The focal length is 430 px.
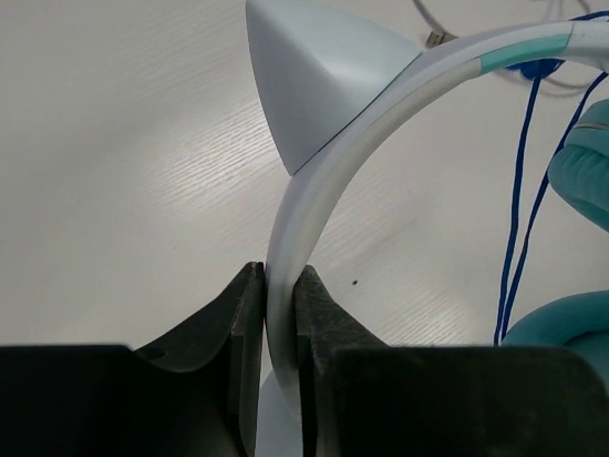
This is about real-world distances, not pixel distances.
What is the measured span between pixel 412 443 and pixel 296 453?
169 mm

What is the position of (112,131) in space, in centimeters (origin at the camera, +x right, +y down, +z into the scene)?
(-15.0, -7.6, 33.4)

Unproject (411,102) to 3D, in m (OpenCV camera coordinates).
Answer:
(0.026, -0.031, 0.105)

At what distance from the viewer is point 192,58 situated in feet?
1.177

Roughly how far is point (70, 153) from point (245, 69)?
6.16 inches

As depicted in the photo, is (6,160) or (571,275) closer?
(6,160)

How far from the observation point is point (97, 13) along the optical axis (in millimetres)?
346

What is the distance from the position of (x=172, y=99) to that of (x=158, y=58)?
37mm

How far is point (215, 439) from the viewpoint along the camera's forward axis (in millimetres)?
64

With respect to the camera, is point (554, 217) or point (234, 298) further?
point (554, 217)

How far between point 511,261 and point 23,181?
16.04 inches

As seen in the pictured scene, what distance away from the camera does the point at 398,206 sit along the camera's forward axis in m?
0.381

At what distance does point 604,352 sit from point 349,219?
221mm

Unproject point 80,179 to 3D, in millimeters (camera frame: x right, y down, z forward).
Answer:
(-170, -37, 322)

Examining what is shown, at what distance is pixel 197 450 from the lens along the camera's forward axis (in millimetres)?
61

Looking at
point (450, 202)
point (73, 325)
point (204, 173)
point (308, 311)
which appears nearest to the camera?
point (308, 311)

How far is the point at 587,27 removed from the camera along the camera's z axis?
10.7 centimetres

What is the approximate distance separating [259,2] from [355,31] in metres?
0.027

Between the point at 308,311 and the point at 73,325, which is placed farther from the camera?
the point at 73,325

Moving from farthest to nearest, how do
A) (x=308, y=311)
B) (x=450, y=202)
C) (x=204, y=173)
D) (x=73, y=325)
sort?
(x=450, y=202)
(x=204, y=173)
(x=73, y=325)
(x=308, y=311)

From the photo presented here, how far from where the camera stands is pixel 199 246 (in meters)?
0.335

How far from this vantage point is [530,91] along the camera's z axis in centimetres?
41.8

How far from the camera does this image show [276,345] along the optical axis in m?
0.125
